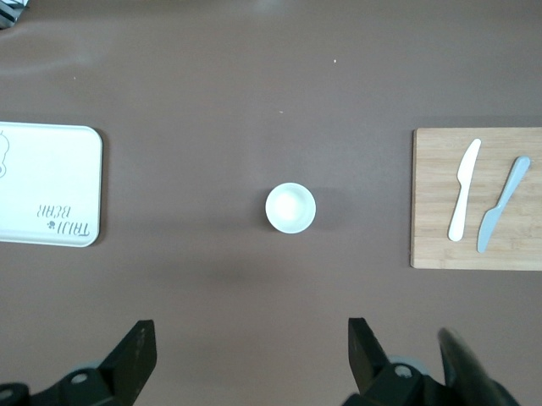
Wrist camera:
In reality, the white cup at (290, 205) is 0.077 metres wide.
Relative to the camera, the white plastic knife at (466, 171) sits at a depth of 0.541 metres.
